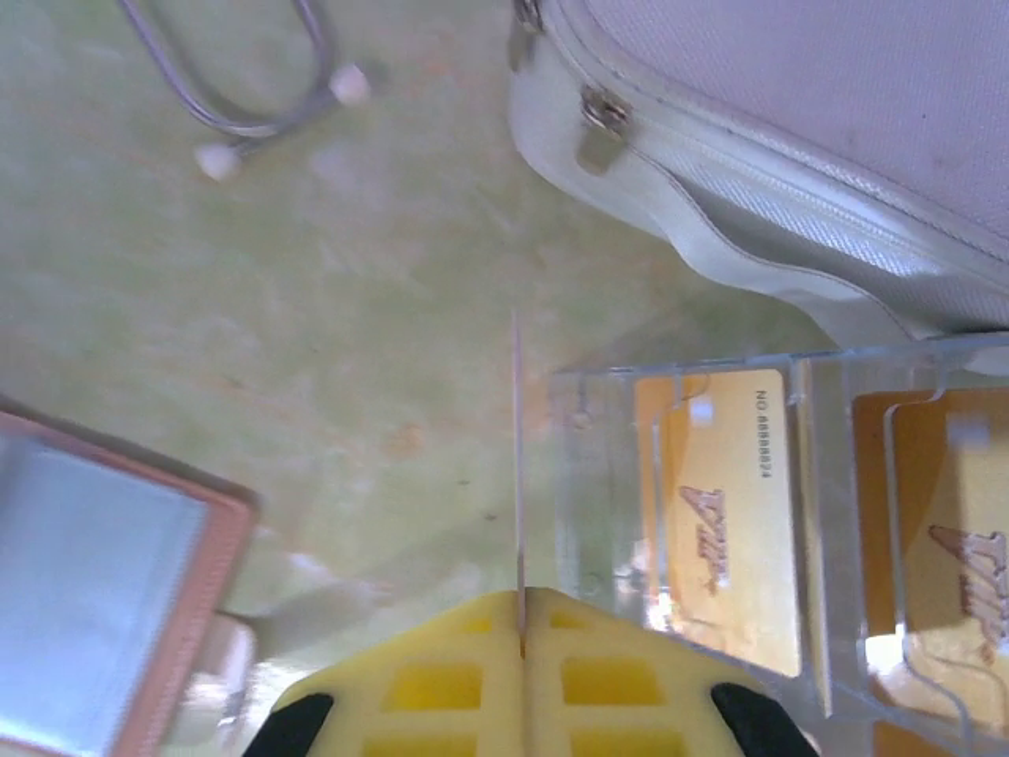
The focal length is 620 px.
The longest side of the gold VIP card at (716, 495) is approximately 0.085 metres.
